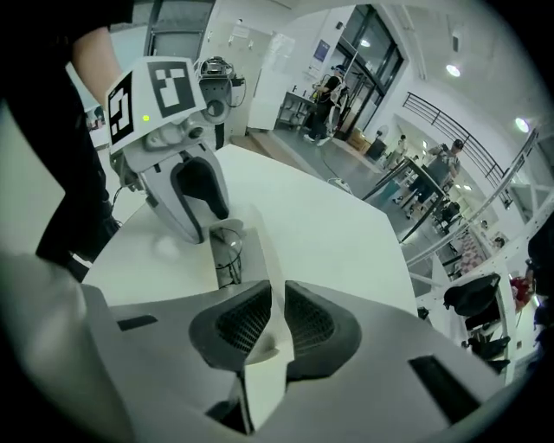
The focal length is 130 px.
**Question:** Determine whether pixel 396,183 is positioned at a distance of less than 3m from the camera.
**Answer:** Yes

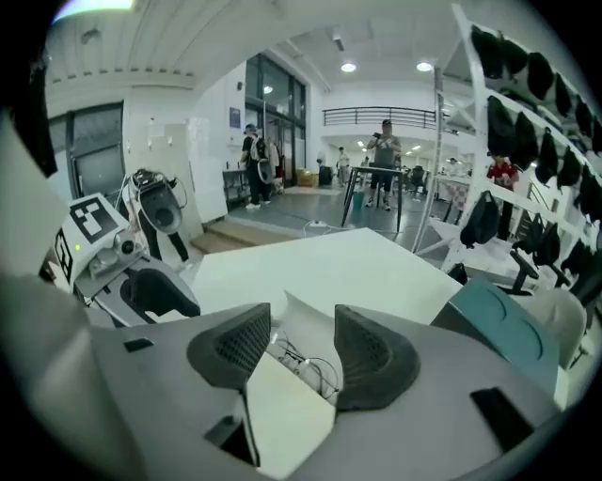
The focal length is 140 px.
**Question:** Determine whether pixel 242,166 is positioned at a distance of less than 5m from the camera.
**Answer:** Yes

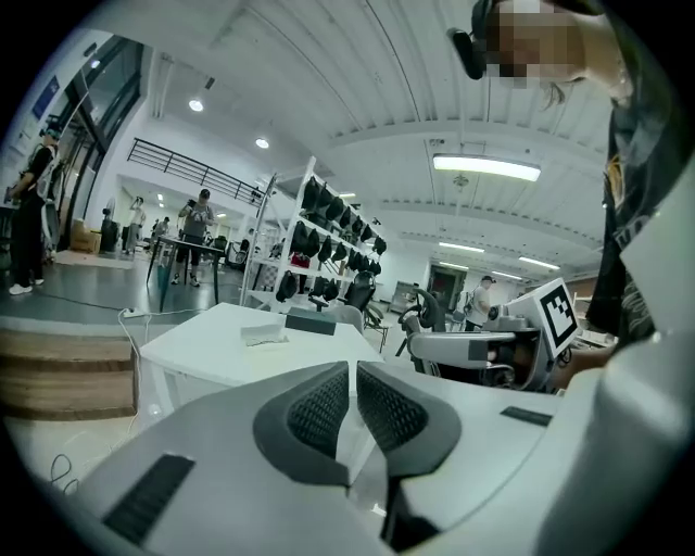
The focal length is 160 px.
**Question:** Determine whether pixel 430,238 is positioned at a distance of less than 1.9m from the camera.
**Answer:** No

